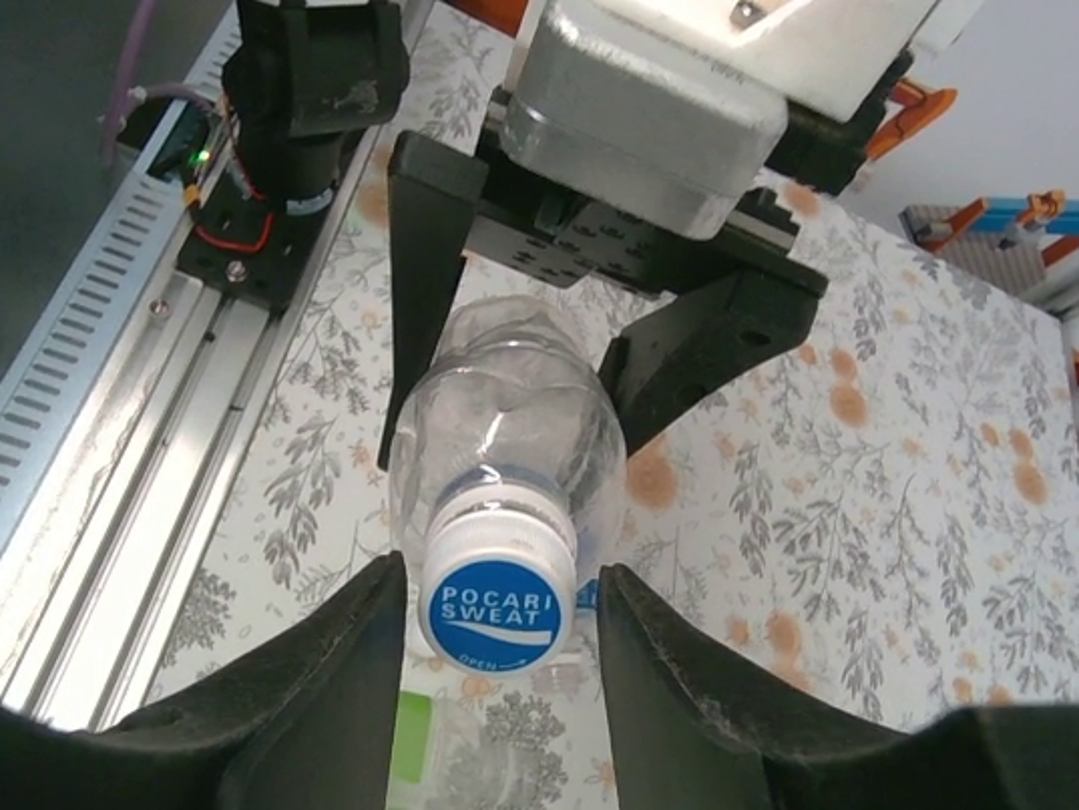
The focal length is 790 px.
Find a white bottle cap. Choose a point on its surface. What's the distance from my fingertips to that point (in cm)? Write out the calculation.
Where the fingertips would meet: pixel (501, 581), depth ≈ 14.9 cm
White bottle cap: pixel (499, 573), depth ≈ 14.0 cm
Forward = object depth - fingertip depth = 14.0 - 14.9 = -0.9 cm
Right of the fingertips ≈ 0.0 cm
Down from the fingertips ≈ -0.2 cm
Total distance = √(forward² + right² + down²) = √((-0.9)² + 0.0² + (-0.2)²) = 0.9 cm
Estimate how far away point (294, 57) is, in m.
0.39
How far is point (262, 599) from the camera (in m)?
0.43
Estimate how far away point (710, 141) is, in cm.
12.4
